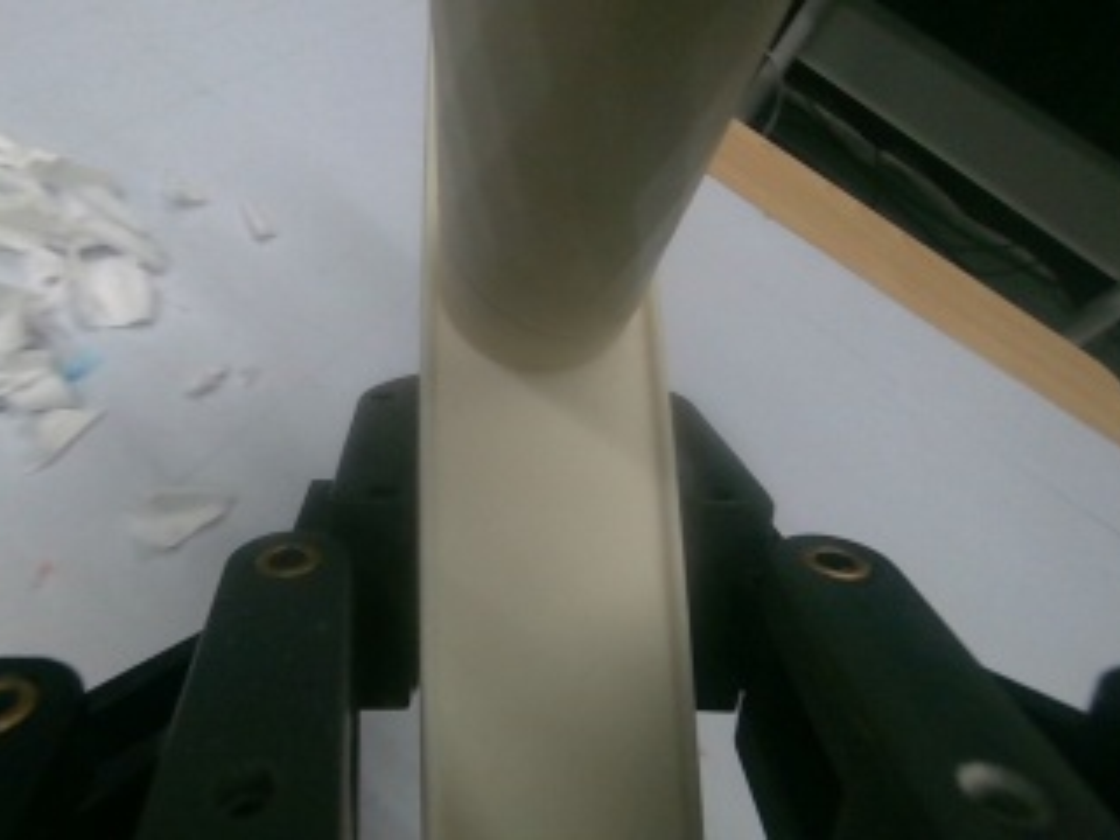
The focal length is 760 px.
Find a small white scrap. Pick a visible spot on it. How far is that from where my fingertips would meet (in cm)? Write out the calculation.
Where the fingertips would meet: pixel (517, 464), depth ≈ 11.2 cm
Small white scrap: pixel (176, 512), depth ≈ 20.0 cm
Forward = object depth − fingertip depth = 20.0 − 11.2 = 8.8 cm
Right of the fingertips ≈ -8.3 cm
Down from the fingertips ≈ 1.8 cm
Distance = √(forward² + right² + down²) = √(8.8² + (-8.3)² + 1.8²) = 12.2 cm
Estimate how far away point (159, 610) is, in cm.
18.6
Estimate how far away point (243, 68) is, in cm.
30.6
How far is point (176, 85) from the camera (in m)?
0.290
